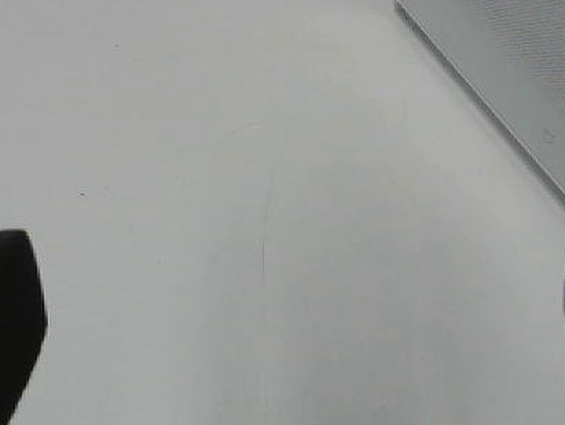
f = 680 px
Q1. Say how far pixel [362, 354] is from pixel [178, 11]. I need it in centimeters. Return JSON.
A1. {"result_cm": 31.4}

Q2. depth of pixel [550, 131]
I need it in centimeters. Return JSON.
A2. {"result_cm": 42.5}

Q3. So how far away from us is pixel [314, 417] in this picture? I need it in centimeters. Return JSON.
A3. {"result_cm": 37.1}

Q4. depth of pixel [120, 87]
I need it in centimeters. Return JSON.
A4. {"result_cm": 49.6}

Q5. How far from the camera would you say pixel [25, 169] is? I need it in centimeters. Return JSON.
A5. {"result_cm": 45.5}

